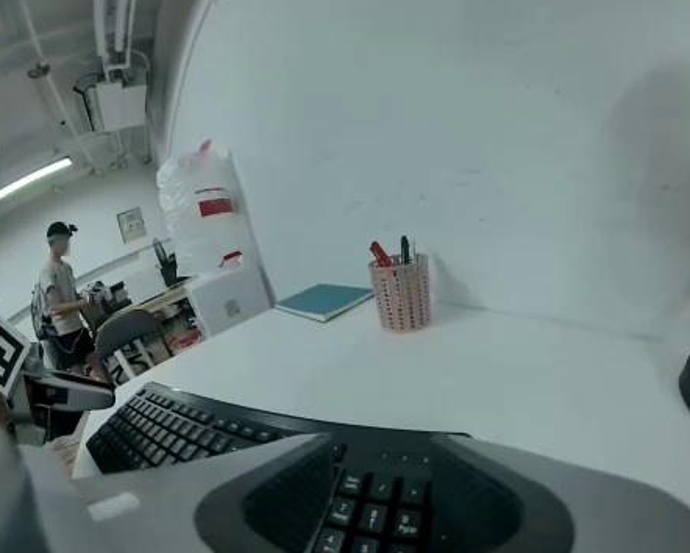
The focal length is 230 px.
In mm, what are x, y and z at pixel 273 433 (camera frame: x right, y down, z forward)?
(-61, 124, 164)

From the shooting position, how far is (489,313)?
0.316m

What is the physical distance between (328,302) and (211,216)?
69.5 centimetres

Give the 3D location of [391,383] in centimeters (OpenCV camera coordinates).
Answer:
(4.8, 11.5, 23.4)

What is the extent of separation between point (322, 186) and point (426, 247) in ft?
0.967

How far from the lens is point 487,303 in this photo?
1.061 ft

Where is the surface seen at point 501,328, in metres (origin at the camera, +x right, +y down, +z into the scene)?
(0.211, 0.066, 0.270)

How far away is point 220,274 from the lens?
0.916m

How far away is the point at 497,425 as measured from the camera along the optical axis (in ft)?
0.476

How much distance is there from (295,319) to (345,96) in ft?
1.471

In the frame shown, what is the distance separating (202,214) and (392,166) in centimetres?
78.9

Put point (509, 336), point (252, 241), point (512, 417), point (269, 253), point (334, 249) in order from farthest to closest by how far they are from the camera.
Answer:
point (252, 241)
point (269, 253)
point (334, 249)
point (509, 336)
point (512, 417)

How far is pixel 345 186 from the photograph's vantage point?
1.603 ft

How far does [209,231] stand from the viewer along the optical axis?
90.2cm

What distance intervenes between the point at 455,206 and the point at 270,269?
2.520 ft

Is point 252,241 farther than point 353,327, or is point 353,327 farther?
point 252,241

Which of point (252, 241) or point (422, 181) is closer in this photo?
point (422, 181)

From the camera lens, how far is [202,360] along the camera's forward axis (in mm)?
398

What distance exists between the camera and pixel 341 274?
1.938 feet

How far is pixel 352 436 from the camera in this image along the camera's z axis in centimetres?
15.2

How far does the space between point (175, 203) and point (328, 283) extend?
2.337 ft

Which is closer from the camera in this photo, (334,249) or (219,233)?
(334,249)

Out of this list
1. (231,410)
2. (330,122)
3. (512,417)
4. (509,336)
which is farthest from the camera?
(330,122)
